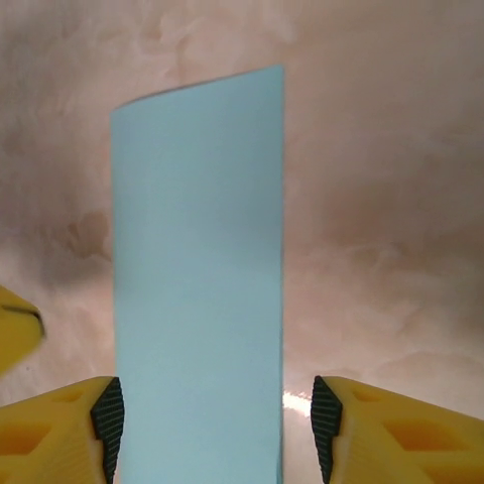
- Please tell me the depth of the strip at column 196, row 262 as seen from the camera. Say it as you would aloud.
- Seventeen centimetres.
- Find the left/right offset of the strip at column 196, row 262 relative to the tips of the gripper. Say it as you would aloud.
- Left: one centimetre.
